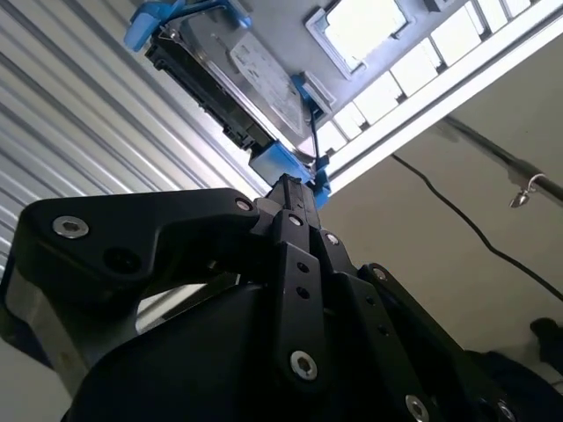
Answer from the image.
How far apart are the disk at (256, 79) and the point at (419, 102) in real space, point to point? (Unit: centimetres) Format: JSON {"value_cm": 18.7}
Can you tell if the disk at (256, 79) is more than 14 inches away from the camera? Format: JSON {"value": false}
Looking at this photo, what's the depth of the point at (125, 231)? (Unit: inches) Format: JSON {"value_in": 3.0}
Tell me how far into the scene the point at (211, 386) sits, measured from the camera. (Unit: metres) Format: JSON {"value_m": 0.061}
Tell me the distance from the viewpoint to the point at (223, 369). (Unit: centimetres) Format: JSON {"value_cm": 6.5}
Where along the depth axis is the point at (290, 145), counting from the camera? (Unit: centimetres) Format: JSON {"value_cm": 17.4}
